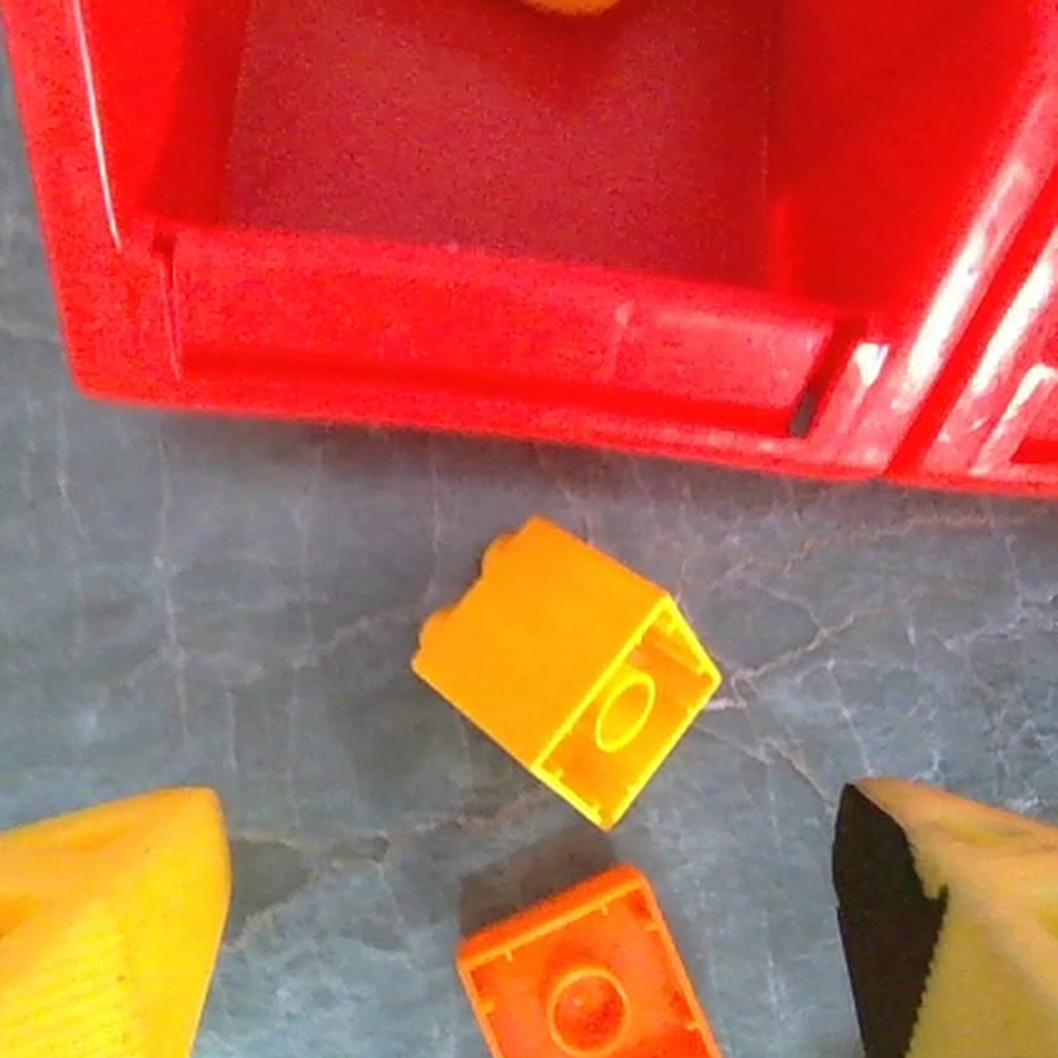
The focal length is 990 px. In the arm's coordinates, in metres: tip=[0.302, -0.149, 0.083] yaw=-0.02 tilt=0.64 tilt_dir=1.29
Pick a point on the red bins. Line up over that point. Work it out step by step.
Red bins: pixel (467, 329)
Going straight down, the gripper lands at: (440, 751)
Error right in the picture ≈ 0.000 m
Error up in the picture ≈ 0.061 m
Picture right, in the arm's axes = (cos(yaw), sin(yaw)) = (cos(-0.02), sin(-0.02)) = (1.000, -0.020)
Picture up, in the arm's axes = (-sin(yaw), cos(yaw)) = (0.020, 1.000)
Move = error right · picture right + error up · picture up = 0.000 · (1.000, -0.020) + 0.061 · (0.020, 1.000) = (0.001, 0.061) m
Goal = tip + move = (0.302, -0.149) + (0.001, 0.061) = (0.303, -0.088) m
Distance to move = √(0.001² + 0.061²) = 0.061 m
Already lined up (within 0.02 m)? 0.061 ≥ 0.02, so no
